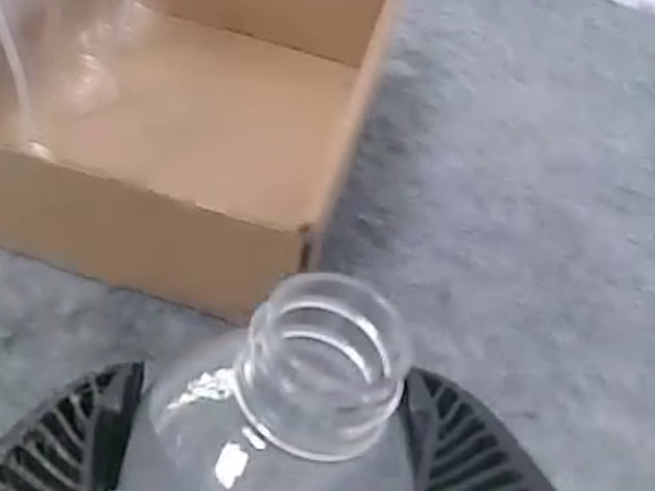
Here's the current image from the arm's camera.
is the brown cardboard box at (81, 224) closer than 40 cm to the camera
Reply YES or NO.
YES.
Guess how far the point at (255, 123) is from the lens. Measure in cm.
Approximately 29.3 cm.
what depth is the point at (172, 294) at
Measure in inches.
Approximately 9.4 in.
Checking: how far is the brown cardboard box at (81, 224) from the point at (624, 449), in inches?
Approximately 6.5 in.
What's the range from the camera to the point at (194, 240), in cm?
Approximately 21.9 cm.
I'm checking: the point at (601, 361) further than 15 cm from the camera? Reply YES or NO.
YES.
